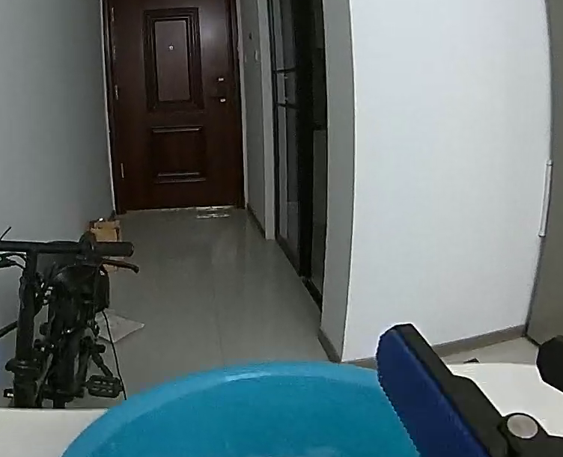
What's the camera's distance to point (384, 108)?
151.5 cm
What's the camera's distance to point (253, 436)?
41.6 cm
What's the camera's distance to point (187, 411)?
39.0 cm
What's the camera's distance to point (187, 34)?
368.1 cm
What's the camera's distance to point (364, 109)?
150.3 cm
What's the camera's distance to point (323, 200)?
239.1 cm
